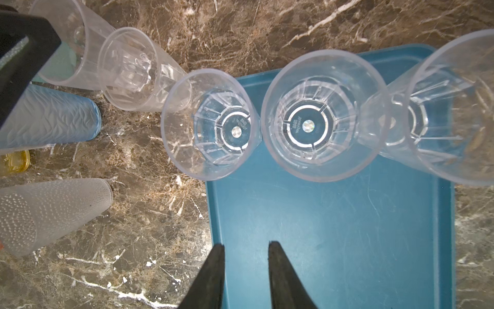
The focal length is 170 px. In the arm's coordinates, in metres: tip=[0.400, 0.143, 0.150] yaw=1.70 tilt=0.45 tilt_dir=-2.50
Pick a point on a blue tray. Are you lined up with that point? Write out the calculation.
Blue tray: at (364, 232)
Where the gripper would land: (271, 188)
Gap right in the image ≈ 0.109 m
Gap up in the image ≈ -0.042 m
Image right, in the arm's axes = (cos(yaw), sin(yaw)) = (cos(1.70), sin(1.70)) = (-0.129, 0.992)
Image up, in the arm's axes = (-sin(yaw), cos(yaw)) = (-0.992, -0.129)
Move = gap right × image right + gap up × image up = 0.109 × (-0.129, 0.992) + (-0.042) × (-0.992, -0.129) = (0.028, 0.114) m
Goal = tip + move = (0.400, 0.143) + (0.028, 0.114) = (0.428, 0.257) m
Length of the move = √(0.028² + 0.114²) = 0.117 m
Lined up (within 0.02 m)? 0.117 ≥ 0.02, so no
